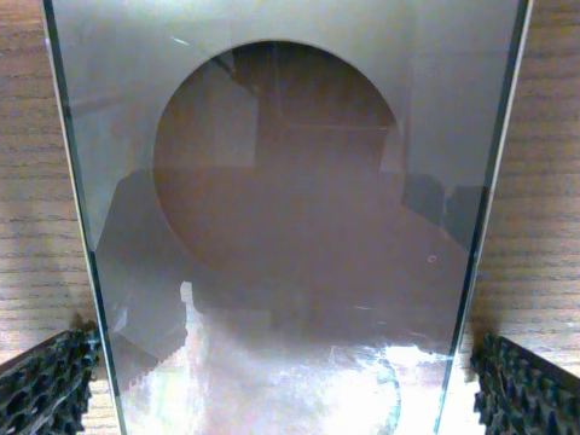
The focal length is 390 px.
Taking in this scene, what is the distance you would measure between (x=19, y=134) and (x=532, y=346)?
12.5 cm

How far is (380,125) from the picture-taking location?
70mm

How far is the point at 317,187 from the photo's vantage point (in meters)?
0.074

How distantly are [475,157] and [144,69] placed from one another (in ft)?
0.198

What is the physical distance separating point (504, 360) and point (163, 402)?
79mm

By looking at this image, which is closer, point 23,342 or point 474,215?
point 474,215

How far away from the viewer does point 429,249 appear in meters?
0.078

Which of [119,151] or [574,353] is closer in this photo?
[119,151]

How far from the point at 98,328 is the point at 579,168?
4.23 inches

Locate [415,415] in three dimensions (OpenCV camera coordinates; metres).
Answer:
(0.031, 0.049, 0.096)

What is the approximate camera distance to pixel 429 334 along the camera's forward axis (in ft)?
0.278

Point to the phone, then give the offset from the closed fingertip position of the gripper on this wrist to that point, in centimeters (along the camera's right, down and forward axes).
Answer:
(279, 242), offset (-0.2, -2.9, -1.7)

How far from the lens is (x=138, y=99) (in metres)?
0.069

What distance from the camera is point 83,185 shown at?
0.244ft

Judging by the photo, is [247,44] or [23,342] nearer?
[247,44]

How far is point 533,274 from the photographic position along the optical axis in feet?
0.289

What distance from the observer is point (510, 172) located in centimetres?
8.0

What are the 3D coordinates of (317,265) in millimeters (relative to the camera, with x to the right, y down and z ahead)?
(6, 10, 80)
